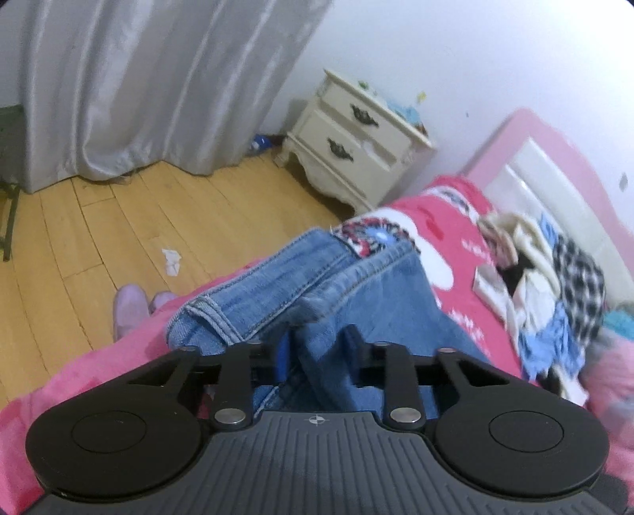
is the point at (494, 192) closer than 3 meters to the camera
yep
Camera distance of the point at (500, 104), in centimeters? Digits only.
110.7
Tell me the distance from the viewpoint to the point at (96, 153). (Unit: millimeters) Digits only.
693
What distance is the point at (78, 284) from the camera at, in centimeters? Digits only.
55.4
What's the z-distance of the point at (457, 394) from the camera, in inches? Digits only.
2.6
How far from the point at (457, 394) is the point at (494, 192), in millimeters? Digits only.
1414
